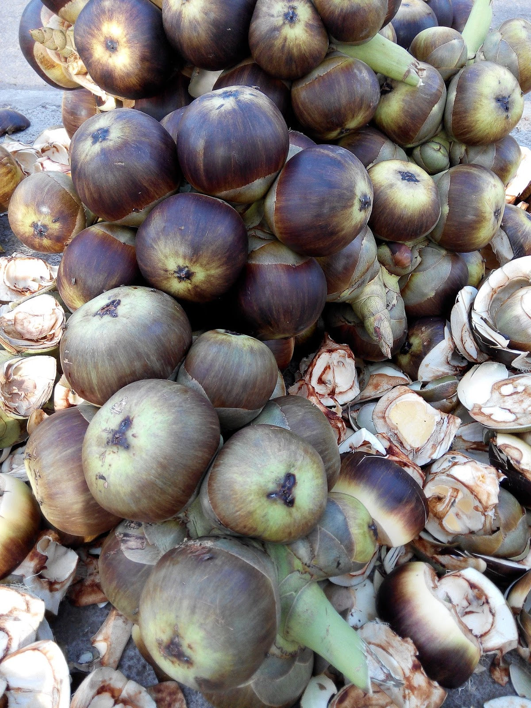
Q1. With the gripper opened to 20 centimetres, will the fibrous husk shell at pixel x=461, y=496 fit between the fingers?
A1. yes

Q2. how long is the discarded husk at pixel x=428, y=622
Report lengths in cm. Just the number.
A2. 10

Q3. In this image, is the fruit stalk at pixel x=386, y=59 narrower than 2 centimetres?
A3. no

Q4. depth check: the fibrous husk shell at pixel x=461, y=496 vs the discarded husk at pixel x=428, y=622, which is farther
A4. fibrous husk shell

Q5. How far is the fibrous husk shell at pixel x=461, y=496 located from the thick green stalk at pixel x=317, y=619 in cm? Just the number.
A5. 20

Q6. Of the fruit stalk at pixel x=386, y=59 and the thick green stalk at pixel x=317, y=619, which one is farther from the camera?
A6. fruit stalk

